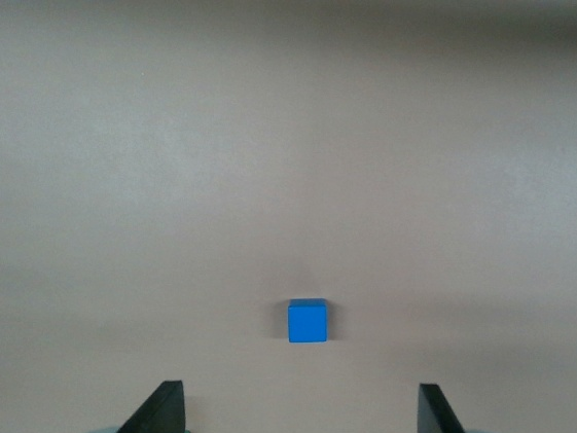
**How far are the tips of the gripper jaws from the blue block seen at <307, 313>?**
14.4 inches

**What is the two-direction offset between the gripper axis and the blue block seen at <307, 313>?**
left: 0.7 inches / down: 2.7 inches

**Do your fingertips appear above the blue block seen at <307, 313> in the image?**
no

